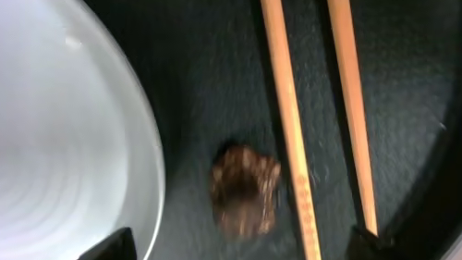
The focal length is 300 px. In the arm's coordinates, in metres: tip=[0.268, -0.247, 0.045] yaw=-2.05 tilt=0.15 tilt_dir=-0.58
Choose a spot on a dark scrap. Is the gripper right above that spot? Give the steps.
Dark scrap: at (245, 192)
Spot straight below the gripper: (240, 179)
Error right in the picture ≈ 0.002 m
Error up in the picture ≈ -0.006 m
Picture right, in the arm's axes = (cos(yaw), sin(yaw)) = (cos(-2.05), sin(-2.05)) = (-0.461, -0.887)
Picture up, in the arm's axes = (-sin(yaw), cos(yaw)) = (0.887, -0.461)
Move = error right × picture right + error up × picture up = 0.002 × (-0.461, -0.887) + (-0.006) × (0.887, -0.461) = (-0.006, 0.001) m
Target = tip + move = (0.268, -0.247) + (-0.006, 0.001) = (0.262, -0.246) m
Length of the move = √((-0.006)² + 0.001²) = 0.006 m
Lined up (within 0.02 m)? 0.006 < 0.02, so yes
